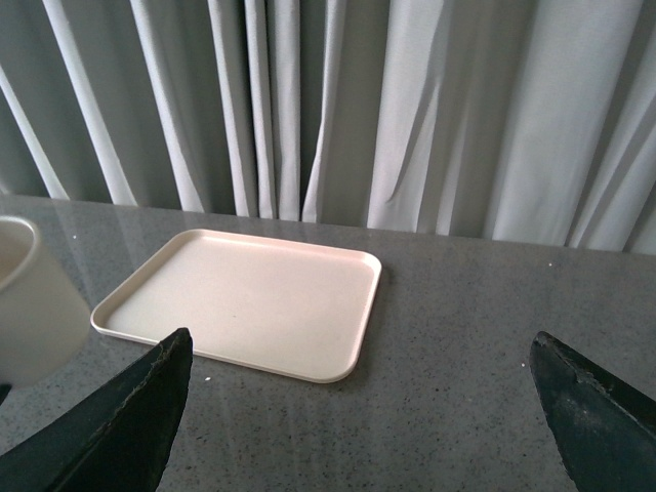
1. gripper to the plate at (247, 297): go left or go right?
left
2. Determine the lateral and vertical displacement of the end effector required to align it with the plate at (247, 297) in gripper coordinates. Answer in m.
0.107 left and 0.229 down
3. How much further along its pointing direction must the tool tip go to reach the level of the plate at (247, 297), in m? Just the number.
0.326
